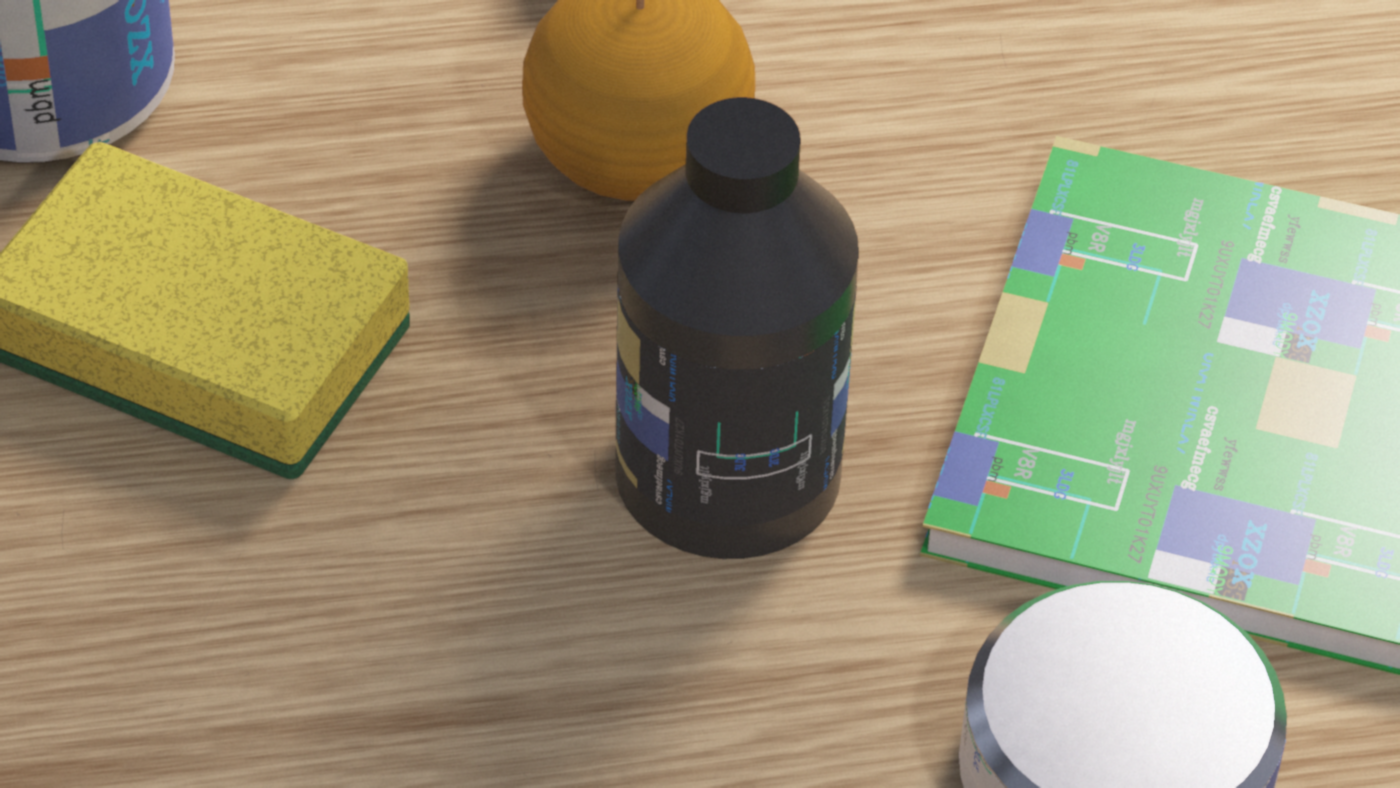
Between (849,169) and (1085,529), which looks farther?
(849,169)

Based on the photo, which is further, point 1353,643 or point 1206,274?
point 1206,274

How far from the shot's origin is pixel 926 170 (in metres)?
1.25

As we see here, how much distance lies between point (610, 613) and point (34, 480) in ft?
0.56

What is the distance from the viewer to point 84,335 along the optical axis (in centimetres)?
115.8

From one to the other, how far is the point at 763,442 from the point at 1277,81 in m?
0.26

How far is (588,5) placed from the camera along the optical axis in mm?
1201

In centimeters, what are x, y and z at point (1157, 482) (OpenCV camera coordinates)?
(12.9, 2.5, 115.0)

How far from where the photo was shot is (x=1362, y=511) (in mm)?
1145

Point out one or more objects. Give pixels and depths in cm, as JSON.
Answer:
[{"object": "sponge", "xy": [198, 309], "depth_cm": 116.4}]

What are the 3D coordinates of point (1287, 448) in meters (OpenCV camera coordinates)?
(0.168, 0.016, 1.159)

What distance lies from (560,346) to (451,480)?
60 mm

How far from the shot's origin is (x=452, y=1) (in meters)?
1.29

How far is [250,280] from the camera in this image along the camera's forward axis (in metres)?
1.17

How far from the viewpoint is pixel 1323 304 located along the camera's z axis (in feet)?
3.92

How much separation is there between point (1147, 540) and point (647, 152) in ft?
0.62

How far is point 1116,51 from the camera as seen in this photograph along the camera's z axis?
50.53 inches
